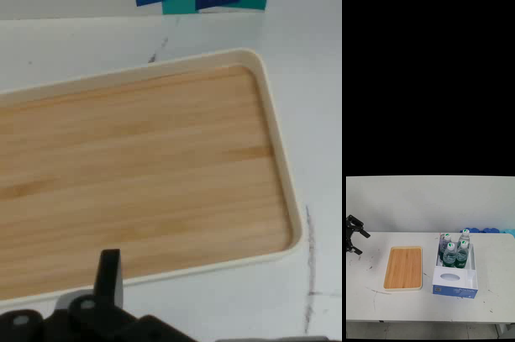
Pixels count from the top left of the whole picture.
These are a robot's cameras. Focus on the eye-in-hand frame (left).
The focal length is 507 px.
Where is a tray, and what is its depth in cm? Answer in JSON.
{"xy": [113, 181], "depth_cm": 44.3}
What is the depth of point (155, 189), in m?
0.439
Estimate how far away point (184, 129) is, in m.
0.452
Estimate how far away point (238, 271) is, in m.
0.417
